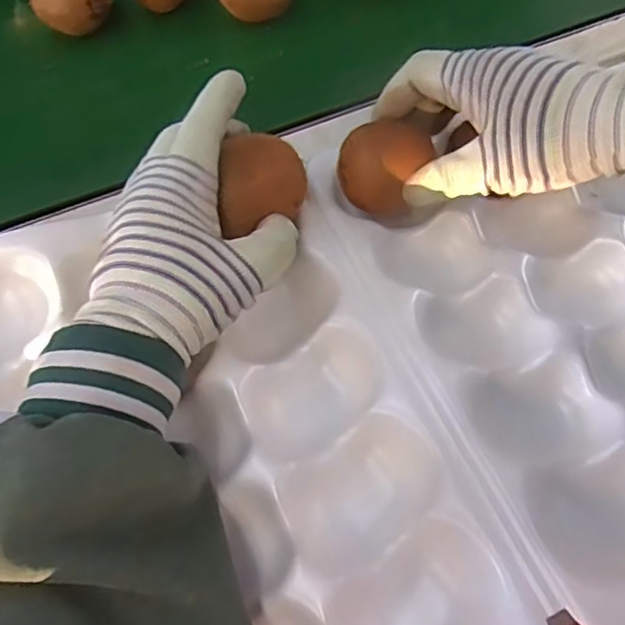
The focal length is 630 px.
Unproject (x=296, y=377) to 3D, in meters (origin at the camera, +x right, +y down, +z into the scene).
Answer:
(-0.008, 0.032, 0.311)

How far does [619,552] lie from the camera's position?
9.69 inches

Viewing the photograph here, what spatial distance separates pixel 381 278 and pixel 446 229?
0.187 feet

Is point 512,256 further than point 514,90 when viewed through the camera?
Yes

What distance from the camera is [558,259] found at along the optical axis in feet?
1.15

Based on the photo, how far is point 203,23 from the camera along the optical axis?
517 mm

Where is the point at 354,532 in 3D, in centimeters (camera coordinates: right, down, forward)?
(1.8, 9.3, 26.8)

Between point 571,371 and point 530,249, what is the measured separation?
87 millimetres

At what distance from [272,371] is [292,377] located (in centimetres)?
1.0

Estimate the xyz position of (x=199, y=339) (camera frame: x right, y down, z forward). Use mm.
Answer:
(-51, 12, 290)

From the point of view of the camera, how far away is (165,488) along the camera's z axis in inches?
9.38

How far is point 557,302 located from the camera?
33.3 centimetres

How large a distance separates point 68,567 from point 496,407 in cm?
19.0

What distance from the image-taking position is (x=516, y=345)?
0.32m

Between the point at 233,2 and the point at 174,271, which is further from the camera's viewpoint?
the point at 233,2

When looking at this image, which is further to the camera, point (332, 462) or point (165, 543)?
point (332, 462)

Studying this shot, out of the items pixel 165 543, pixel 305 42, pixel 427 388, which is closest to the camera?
pixel 165 543

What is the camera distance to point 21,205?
0.65 meters

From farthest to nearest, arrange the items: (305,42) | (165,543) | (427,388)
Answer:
(305,42) → (427,388) → (165,543)

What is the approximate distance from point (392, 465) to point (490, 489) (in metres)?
0.04

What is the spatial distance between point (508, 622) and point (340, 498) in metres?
0.08

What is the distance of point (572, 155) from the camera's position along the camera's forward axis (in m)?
0.28

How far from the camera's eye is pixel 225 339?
0.32 metres
